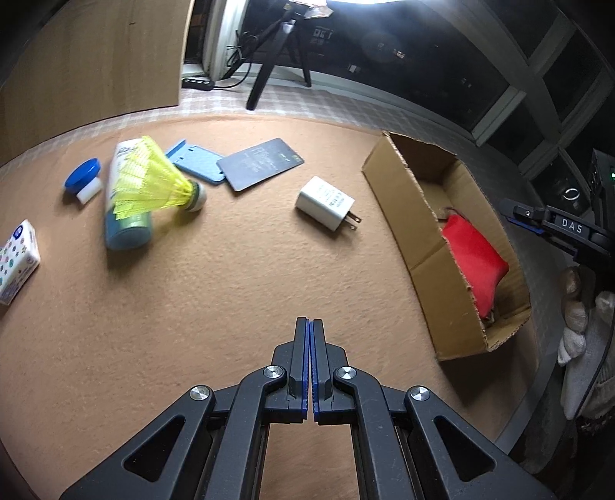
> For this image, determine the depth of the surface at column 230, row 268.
It's 17.5cm away.
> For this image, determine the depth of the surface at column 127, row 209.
It's 13.3cm away.
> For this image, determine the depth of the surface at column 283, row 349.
It's 9.6cm away.
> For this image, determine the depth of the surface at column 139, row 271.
It's 14.9cm away.
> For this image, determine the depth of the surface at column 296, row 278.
It's 18.8cm away.
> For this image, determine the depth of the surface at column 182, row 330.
It's 14.3cm away.
